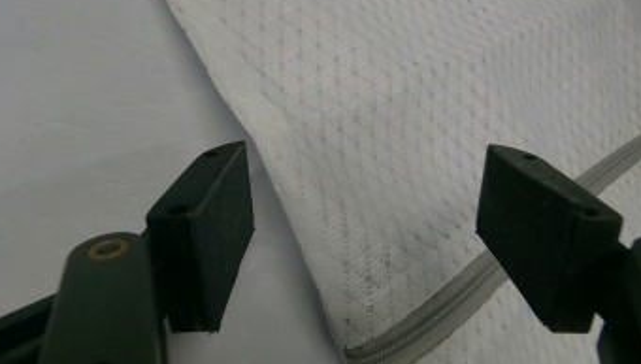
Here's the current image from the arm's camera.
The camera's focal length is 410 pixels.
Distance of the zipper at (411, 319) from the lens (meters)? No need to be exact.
around 0.12m

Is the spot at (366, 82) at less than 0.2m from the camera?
yes

